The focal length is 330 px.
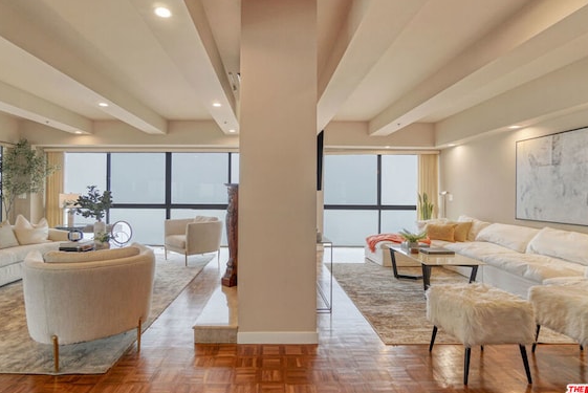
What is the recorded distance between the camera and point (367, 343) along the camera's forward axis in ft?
9.46

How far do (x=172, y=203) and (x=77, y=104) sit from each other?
3.00 metres

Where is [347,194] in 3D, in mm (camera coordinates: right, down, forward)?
(1283, -50, 8171)

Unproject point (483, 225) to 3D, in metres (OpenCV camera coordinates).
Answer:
(3.33, 0.52, 6.05)

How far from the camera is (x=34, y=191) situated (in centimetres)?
661

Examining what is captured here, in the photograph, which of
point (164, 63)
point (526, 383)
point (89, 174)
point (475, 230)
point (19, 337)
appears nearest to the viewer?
point (526, 383)

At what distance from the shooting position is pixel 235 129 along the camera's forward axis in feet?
22.2

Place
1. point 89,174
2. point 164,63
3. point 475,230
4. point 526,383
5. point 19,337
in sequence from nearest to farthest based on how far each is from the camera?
point 526,383 < point 19,337 < point 164,63 < point 475,230 < point 89,174

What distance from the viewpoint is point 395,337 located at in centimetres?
298

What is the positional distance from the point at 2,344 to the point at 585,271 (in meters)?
5.50

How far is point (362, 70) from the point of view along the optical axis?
3686mm

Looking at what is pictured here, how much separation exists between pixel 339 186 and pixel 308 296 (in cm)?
550

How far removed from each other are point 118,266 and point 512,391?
282 cm

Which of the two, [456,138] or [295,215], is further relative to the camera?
[456,138]

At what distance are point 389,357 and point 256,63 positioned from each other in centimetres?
263

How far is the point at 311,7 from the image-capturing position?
2.88 m

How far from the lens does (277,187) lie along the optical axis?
2.84m

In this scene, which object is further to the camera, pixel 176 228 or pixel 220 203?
pixel 220 203

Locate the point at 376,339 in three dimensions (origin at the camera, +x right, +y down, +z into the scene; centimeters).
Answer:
(72, 125, 297)

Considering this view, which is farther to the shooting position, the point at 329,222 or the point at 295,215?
the point at 329,222

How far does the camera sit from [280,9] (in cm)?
286

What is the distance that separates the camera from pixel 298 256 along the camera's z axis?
2.85 m

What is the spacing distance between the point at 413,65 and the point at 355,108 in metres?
2.13
